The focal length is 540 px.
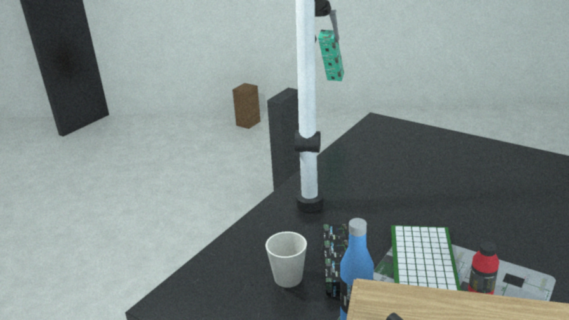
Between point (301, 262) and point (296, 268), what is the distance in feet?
0.05

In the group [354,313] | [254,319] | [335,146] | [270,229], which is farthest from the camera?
[335,146]

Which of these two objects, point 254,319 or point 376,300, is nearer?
point 376,300

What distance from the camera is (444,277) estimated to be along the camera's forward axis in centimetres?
111.7

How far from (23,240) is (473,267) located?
7.029ft

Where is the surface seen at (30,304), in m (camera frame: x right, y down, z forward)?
(-1.001, 0.570, 2.139)

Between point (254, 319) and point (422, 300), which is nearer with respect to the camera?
point (422, 300)

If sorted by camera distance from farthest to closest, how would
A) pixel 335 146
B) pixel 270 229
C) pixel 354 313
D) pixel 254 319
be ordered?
pixel 335 146 → pixel 270 229 → pixel 254 319 → pixel 354 313

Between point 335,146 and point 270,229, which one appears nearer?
point 270,229

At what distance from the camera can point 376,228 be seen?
4.255 feet

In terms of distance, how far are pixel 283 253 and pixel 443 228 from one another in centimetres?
38.1

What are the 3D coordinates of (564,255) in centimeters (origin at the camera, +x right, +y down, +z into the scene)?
(61.0, 20.8, 118.0)

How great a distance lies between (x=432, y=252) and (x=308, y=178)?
340 millimetres

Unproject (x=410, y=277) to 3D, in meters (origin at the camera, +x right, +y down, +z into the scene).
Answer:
(0.260, 0.242, 1.119)

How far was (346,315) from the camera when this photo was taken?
1.01 m

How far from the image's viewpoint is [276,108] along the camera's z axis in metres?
2.37

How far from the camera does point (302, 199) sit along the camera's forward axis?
1.36 meters

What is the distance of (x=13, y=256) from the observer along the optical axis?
2.41 m

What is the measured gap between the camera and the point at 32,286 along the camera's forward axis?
2232 millimetres

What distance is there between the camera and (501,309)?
74.7cm

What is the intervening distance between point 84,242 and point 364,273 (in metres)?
1.85

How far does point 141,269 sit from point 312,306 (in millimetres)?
1380

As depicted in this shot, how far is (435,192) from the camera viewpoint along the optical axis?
142.0 centimetres
